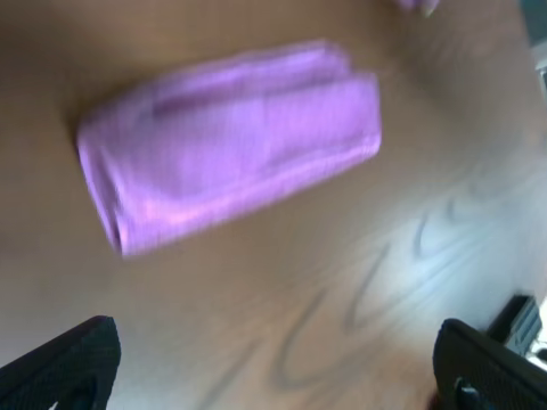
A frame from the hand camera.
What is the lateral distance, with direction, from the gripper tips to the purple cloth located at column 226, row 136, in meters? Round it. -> I'd say 0.04m left.
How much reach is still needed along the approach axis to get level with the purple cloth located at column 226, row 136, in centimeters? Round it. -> 22cm in the pointing direction.
